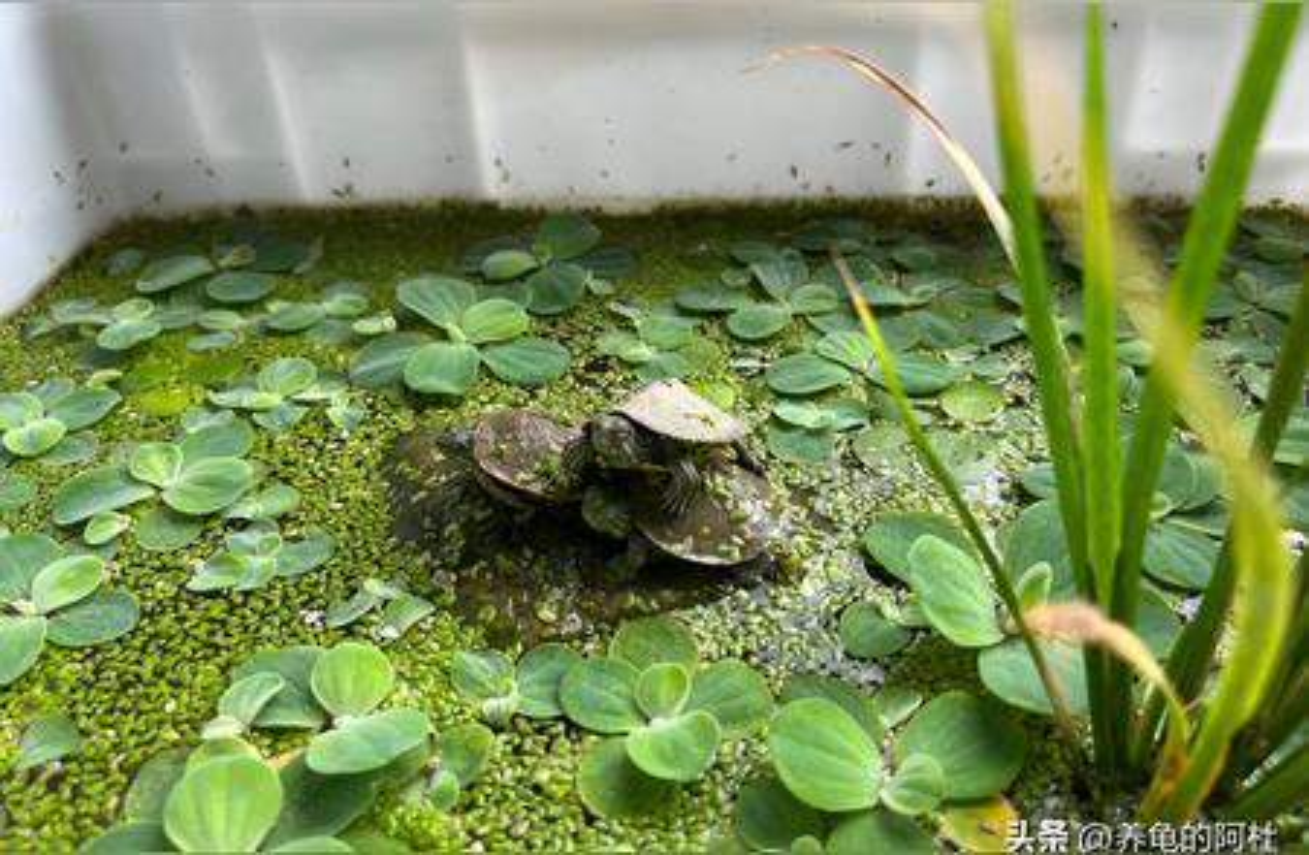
Prompt: How wide is the aquatic plant leaf at 967,745, so I know how far to open the claw?
Response: 2.5 centimeters

Prompt: Please give distance of the aquatic plant leaf at 967,745 from the turtle at 667,440.
(a) 10.7 centimeters
(b) 2.8 centimeters
(c) 5.5 centimeters
Response: a

